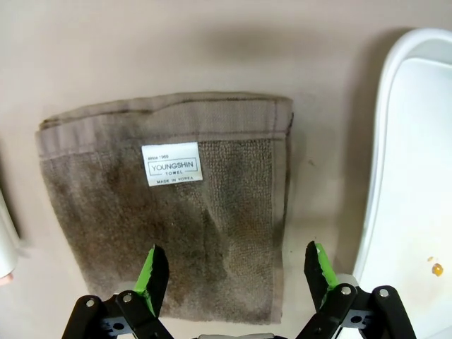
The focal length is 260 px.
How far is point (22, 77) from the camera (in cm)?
13.5
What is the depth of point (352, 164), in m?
0.144
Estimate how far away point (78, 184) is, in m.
0.148
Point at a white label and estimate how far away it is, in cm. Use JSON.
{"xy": [170, 164], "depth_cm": 13.8}
